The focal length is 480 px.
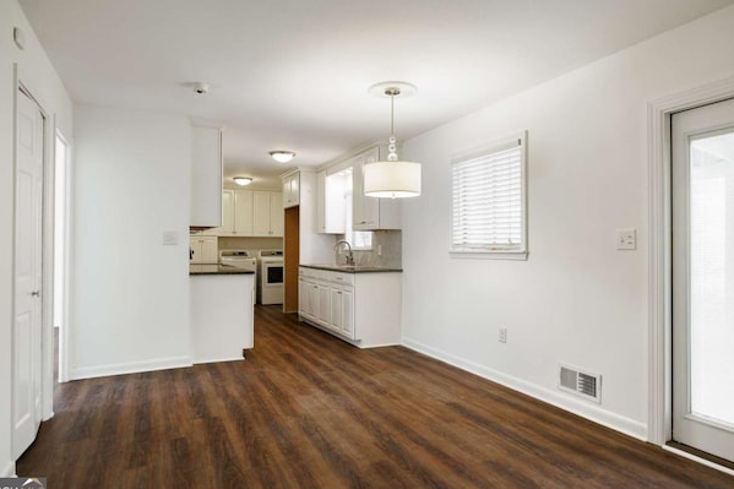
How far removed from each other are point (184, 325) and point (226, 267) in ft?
3.52

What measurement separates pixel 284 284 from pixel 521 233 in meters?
5.13

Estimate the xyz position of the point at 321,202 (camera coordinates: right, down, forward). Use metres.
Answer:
(-0.69, -0.64, 7.24)

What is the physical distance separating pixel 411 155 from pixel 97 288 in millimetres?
3486

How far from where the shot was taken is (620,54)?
119 inches

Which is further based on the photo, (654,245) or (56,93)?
(56,93)

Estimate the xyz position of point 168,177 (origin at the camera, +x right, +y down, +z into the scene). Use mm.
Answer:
(-1873, -636, 4451)

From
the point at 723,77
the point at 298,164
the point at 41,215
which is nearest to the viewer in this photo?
the point at 723,77

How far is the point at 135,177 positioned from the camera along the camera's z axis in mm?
4315

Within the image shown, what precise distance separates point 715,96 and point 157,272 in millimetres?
4353

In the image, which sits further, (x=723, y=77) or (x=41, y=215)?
(x=41, y=215)

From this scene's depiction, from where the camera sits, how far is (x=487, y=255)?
4.19 metres

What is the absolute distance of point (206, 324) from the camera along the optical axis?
473 centimetres

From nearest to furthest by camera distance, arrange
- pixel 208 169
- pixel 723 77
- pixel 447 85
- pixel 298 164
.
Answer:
pixel 723 77 → pixel 447 85 → pixel 208 169 → pixel 298 164

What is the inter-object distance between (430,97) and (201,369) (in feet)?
10.5

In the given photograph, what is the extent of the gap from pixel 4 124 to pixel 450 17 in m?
2.26

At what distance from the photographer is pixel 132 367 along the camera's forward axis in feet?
14.1

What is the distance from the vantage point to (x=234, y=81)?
3.56m

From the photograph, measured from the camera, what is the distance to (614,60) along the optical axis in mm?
3056

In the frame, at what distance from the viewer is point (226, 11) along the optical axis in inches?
98.7

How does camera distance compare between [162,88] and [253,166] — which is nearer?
[162,88]

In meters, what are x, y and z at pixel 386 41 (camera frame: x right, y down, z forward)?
(0.12, -1.24, 2.88)

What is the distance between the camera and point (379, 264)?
19.7 feet
